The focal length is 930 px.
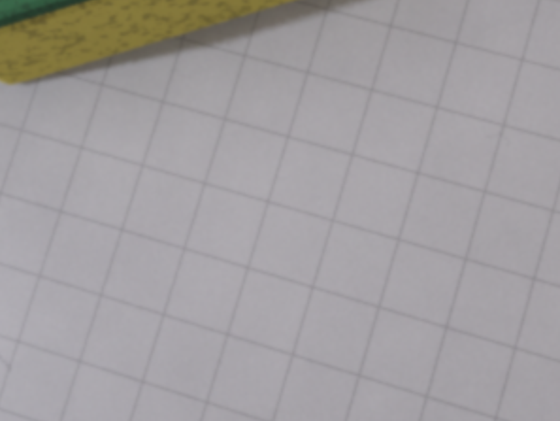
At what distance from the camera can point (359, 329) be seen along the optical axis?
0.670 ft

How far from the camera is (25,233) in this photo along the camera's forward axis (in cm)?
22.3

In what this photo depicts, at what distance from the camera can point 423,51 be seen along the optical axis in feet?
0.68

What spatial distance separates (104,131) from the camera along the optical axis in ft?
0.73

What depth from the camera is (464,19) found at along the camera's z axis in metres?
0.20

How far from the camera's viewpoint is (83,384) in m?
0.22

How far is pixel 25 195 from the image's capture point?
0.22m

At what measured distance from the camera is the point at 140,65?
22.1 centimetres

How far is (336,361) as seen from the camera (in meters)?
0.20
